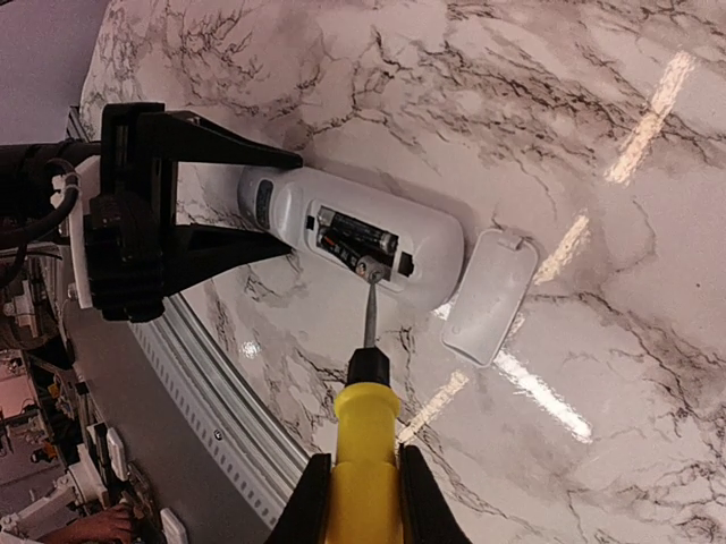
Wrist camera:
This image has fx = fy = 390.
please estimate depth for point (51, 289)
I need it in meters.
0.800 m.
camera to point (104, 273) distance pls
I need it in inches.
3.9 in, roughly.
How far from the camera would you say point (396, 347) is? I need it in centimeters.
About 19.8 cm from the camera.
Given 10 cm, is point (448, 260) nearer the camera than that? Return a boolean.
False
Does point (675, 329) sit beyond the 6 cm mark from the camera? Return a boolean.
True
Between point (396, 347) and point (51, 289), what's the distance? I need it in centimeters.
100.3 cm
